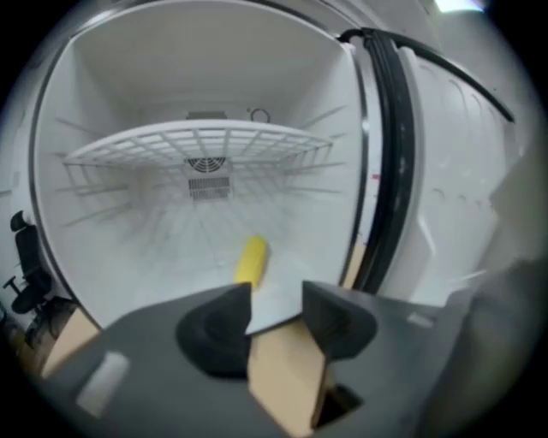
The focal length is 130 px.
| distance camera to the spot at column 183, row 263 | 10.3 in |
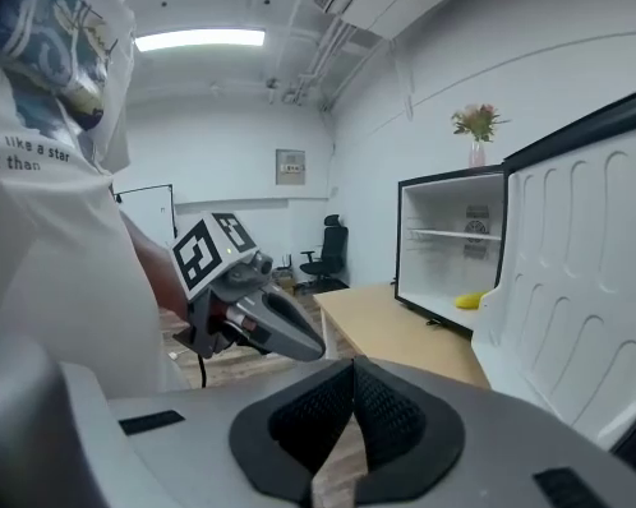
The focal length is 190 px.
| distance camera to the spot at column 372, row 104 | 73.8 in |
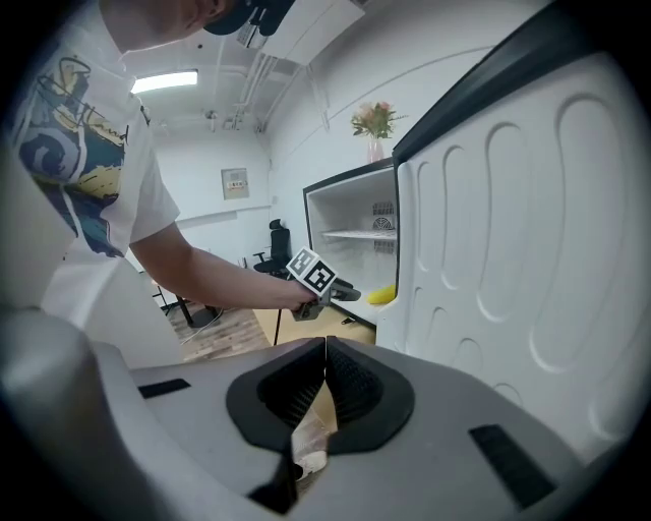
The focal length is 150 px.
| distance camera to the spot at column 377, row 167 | 11.9 in |
